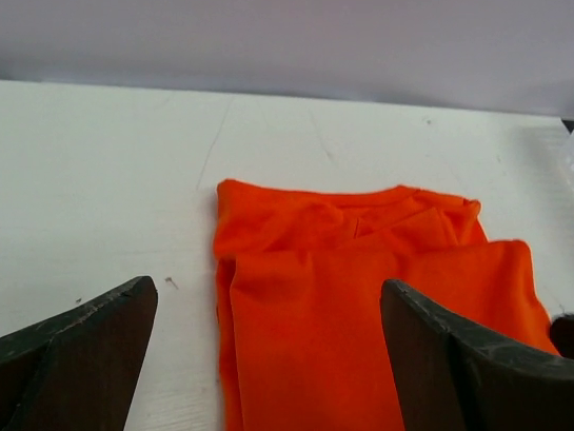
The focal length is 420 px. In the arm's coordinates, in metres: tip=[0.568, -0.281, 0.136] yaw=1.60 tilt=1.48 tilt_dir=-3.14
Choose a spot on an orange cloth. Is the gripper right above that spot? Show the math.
Orange cloth: at (315, 422)
Where the gripper would land: (214, 370)
Offset right in the image ≈ 0.050 m
Offset up in the image ≈ -0.028 m
Image right, in the arm's axes = (cos(yaw), sin(yaw)) = (cos(1.60), sin(1.60)) = (-0.029, 1.000)
Image up, in the arm's axes = (-sin(yaw), cos(yaw)) = (-1.000, -0.029)
Move = offset right · image right + offset up · image up = 0.050 · (-0.029, 1.000) + (-0.028) · (-1.000, -0.029) = (0.027, 0.051) m
New position = tip + move = (0.568, -0.281) + (0.027, 0.051) = (0.595, -0.230) m
Distance to move = √(0.027² + 0.051²) = 0.058 m
Lined up (within 0.02 m)? 0.058 ≥ 0.02, so no
